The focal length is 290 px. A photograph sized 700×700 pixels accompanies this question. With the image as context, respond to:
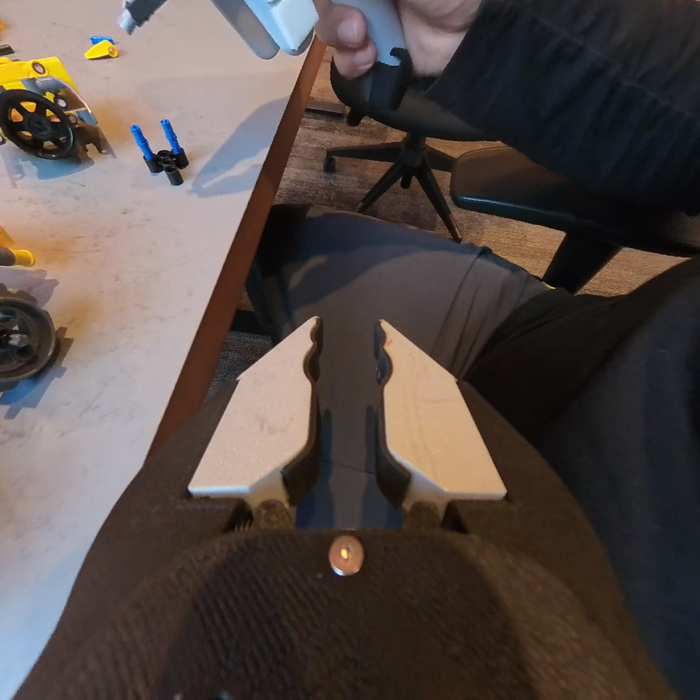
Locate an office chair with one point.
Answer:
(416, 165)

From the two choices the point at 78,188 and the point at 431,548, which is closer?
the point at 431,548

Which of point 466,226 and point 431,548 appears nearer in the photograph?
point 431,548

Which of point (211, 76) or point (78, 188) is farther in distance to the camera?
point (211, 76)

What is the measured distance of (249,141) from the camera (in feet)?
0.664

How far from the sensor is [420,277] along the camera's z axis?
276mm

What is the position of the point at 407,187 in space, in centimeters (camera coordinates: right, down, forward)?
(22.1, -63.0, 113.9)

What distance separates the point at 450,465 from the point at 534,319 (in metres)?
0.234

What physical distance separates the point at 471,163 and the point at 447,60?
10.8cm

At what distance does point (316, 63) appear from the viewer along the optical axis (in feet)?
0.953

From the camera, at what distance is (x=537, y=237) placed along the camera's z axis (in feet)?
3.816

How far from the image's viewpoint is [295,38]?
0.471ft

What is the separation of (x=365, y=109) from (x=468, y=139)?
26.9 centimetres

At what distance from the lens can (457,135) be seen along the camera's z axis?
0.732 meters

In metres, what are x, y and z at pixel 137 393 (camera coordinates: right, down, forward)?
(-0.088, 0.018, 0.123)

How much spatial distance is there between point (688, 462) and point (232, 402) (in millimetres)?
148

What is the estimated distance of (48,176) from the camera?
17.3 centimetres

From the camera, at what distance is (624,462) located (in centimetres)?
11.1
